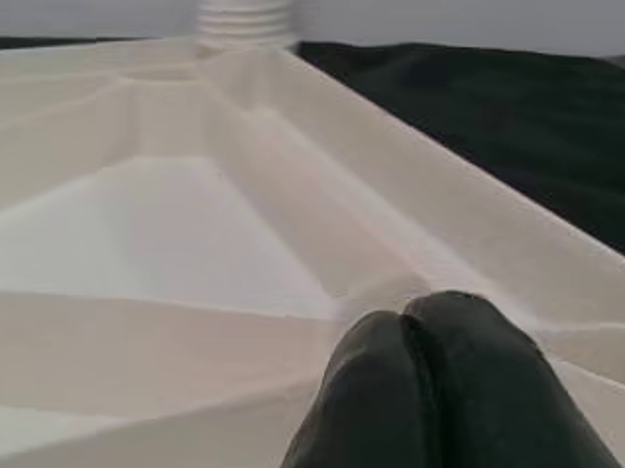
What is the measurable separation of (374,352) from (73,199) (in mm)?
231

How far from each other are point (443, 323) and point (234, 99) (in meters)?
0.275

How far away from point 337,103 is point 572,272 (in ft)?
0.478

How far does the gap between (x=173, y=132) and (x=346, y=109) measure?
2.84 inches

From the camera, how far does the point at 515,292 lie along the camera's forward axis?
23.7 centimetres

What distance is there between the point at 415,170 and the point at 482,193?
35mm

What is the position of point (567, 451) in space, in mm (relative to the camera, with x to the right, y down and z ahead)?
(21, 18, 63)

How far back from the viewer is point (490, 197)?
0.837ft

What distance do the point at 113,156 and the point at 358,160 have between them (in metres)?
0.096

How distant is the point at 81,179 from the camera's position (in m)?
0.302

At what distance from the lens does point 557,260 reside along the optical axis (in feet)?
0.747

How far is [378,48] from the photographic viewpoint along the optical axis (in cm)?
49.9

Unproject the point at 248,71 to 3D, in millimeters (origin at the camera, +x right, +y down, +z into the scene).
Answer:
(-30, -76, 376)

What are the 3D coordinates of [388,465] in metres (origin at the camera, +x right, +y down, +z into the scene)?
(0.006, 0.019, 0.063)

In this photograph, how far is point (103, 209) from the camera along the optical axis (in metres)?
0.285

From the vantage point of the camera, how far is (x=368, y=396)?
2.84 inches

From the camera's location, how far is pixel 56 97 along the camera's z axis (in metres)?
0.311

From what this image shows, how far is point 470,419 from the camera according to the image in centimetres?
6.7
